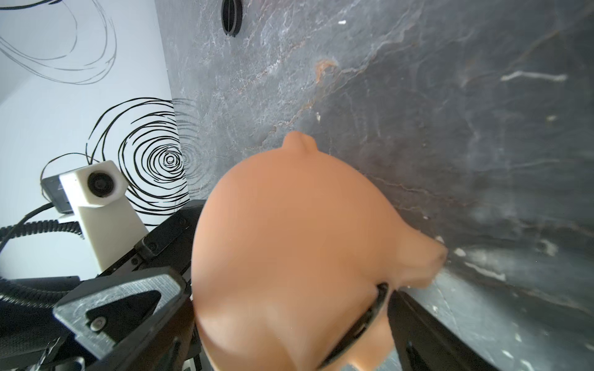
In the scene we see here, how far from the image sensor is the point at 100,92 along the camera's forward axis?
0.466 metres

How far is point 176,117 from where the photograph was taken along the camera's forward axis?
1.592 ft

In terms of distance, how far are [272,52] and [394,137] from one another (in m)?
0.128

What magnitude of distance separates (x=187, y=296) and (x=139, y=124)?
569 millimetres

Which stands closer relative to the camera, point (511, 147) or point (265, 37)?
point (511, 147)

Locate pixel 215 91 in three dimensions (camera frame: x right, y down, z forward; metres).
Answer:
(-0.104, -0.121, 0.288)

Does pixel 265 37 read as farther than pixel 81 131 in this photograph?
No

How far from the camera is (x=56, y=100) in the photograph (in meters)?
0.428

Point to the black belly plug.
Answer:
[369,316]

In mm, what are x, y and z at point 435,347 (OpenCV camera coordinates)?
(48, 50, 69)

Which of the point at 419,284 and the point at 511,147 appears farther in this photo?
the point at 419,284

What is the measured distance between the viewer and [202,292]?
85mm

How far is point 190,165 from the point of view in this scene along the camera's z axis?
47.1cm

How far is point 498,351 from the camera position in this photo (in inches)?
3.70

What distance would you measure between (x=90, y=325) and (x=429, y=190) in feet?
0.698

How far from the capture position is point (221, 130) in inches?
11.66

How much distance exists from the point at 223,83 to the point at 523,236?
0.287m

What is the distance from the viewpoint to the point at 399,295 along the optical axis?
9.0 centimetres
